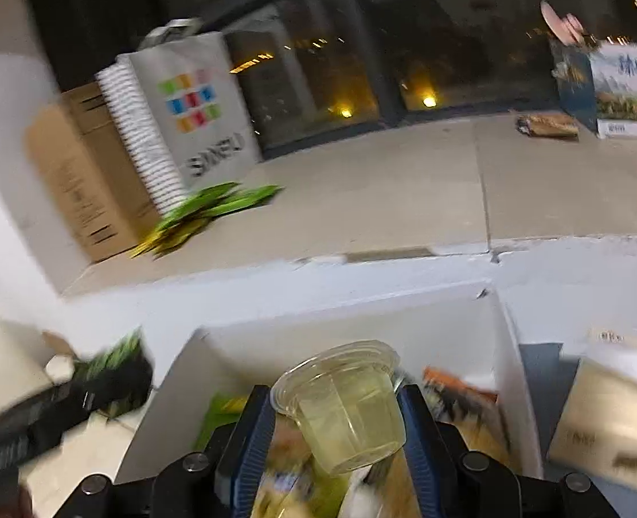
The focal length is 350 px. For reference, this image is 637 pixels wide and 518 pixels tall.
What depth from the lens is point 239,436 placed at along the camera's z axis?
84 mm

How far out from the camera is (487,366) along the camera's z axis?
0.929ft

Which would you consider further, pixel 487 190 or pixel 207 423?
pixel 487 190

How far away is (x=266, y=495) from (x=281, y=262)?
0.775 feet

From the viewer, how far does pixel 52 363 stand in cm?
96.8

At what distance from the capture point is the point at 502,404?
0.752ft

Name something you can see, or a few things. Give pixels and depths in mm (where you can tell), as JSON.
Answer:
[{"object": "white box", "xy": [351, 321], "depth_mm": 296}, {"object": "clear jelly cup", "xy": [345, 410]}]

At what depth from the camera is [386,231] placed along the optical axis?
1.167ft

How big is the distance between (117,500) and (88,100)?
78.6 centimetres

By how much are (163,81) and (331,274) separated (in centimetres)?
60.8

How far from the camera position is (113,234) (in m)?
0.70

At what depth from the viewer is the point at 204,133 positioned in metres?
0.76

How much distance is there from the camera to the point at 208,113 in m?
0.77

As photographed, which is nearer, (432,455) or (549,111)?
(432,455)

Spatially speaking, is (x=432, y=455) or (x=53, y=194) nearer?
(x=432, y=455)

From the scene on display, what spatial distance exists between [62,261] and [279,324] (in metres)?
0.73

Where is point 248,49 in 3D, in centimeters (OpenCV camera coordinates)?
(-18.2, -54.7, 78.7)

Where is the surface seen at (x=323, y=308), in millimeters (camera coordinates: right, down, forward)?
(4, 42, 303)
